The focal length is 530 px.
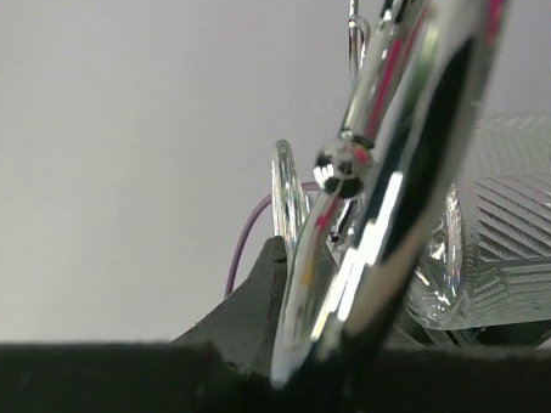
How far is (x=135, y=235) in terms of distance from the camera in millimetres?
755

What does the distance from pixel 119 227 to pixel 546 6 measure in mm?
685

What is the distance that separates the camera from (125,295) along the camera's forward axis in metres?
0.753

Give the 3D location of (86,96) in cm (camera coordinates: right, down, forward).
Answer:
(-27.2, -16.0, 77.0)

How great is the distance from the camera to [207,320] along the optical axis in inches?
3.55

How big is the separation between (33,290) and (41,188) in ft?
0.478

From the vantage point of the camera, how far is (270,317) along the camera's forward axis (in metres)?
0.090

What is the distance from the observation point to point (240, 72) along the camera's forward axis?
2.465 feet

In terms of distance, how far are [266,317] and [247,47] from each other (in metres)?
0.708

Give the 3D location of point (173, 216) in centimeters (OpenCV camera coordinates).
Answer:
(-14.3, 1.4, 75.2)

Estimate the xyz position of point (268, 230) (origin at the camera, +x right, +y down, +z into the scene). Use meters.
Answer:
(-0.009, 0.033, 0.740)

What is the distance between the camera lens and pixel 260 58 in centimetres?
75.0

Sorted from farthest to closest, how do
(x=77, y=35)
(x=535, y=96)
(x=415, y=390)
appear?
(x=77, y=35) > (x=535, y=96) > (x=415, y=390)

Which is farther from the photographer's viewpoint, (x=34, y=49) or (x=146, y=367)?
(x=34, y=49)

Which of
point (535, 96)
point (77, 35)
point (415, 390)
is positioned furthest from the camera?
point (77, 35)

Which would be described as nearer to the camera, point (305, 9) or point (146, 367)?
point (146, 367)

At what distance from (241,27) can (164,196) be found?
0.875 ft

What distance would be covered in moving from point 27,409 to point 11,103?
84.9 cm

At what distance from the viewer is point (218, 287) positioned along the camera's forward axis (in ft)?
2.443

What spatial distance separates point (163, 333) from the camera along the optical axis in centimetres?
74.7

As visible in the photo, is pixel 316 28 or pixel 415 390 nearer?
pixel 415 390

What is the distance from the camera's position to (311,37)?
745mm

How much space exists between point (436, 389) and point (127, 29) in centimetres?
81.6
